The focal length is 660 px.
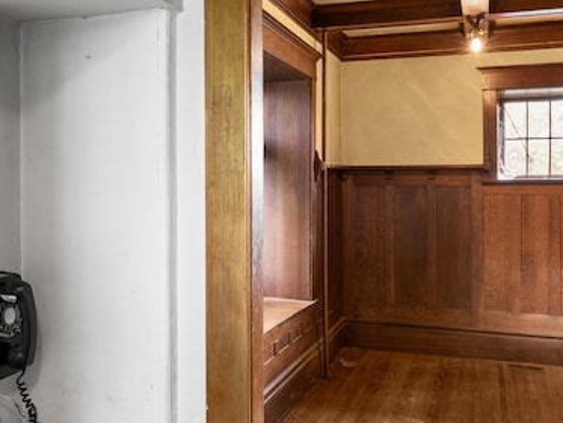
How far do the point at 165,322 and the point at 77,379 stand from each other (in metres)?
0.34

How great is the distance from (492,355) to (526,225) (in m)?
1.08

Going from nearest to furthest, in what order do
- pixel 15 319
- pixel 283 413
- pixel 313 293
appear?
1. pixel 15 319
2. pixel 283 413
3. pixel 313 293

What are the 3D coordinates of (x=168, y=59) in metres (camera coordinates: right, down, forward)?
(-0.30, -0.40, 1.73)

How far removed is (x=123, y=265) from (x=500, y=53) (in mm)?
4558

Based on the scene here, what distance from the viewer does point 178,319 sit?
5.82 ft

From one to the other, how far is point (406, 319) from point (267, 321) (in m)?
2.08

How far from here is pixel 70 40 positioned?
180 centimetres

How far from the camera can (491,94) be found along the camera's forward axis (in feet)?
18.3

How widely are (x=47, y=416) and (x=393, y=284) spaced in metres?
4.29

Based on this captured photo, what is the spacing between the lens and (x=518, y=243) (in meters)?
5.58

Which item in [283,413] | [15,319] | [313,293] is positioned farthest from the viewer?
[313,293]

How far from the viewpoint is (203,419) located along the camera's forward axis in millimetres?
1751

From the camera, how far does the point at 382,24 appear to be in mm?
4752

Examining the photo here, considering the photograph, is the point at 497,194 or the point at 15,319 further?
the point at 497,194

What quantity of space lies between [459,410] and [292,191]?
1.80 m

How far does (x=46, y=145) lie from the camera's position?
1832 mm

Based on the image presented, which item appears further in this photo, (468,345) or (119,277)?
(468,345)

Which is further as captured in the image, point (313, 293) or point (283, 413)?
point (313, 293)

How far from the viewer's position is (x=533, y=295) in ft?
18.2

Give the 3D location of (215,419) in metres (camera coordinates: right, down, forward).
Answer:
(-0.18, 0.54, 1.73)

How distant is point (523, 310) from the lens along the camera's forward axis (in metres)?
5.56

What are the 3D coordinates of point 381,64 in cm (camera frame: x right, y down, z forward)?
(85, -127, 578)
